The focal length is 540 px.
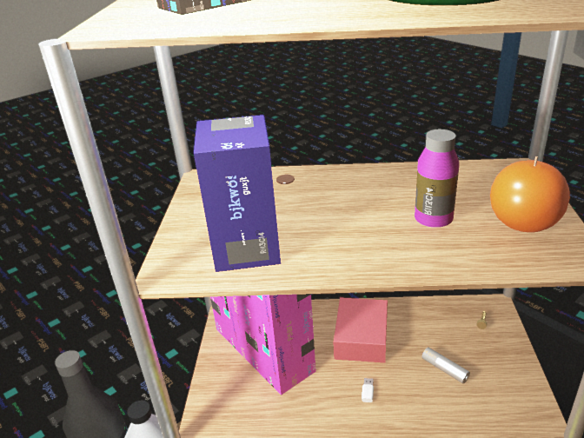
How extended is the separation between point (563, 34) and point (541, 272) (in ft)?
0.97

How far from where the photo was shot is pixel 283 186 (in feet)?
2.29

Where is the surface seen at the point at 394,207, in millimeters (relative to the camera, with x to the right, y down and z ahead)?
(122, -14, 637)

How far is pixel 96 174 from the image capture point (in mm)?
457

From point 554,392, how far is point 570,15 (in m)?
0.78

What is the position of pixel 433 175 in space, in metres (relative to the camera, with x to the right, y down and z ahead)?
(0.148, -0.046, 0.563)

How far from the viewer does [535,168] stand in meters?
0.55

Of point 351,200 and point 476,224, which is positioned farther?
point 351,200

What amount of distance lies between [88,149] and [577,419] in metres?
0.58

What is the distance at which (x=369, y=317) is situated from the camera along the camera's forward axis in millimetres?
776

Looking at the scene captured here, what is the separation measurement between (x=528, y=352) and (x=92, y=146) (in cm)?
62.5

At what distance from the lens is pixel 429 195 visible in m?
0.58

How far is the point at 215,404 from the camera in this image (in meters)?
0.71

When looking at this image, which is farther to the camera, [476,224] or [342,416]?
[342,416]

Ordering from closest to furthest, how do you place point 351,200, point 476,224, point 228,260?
point 228,260 < point 476,224 < point 351,200

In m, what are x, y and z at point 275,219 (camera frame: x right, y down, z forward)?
(-0.016, 0.000, 0.530)

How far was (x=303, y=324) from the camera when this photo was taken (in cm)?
68.6

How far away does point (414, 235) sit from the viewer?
0.59 m

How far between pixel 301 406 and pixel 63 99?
471 millimetres

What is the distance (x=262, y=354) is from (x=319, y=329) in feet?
0.42

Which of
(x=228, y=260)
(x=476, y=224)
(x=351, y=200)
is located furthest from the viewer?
(x=351, y=200)

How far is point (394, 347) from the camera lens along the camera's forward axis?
773mm

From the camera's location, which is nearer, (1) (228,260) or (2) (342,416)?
(1) (228,260)
